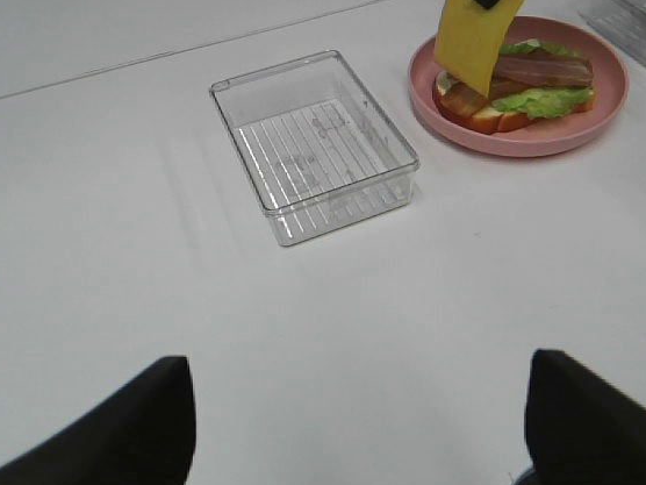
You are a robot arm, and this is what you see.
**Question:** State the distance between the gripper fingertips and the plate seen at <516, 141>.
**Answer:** 0.424 metres

